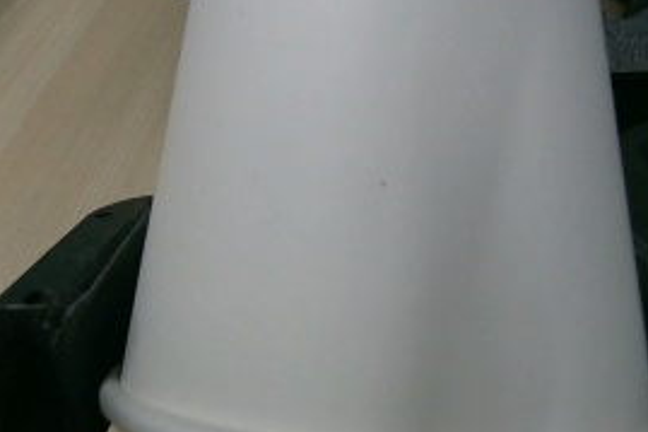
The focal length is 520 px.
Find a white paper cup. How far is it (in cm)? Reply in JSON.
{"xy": [389, 322], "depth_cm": 5.2}
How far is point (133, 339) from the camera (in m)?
0.067
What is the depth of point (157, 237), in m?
0.068
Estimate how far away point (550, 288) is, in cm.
5.5
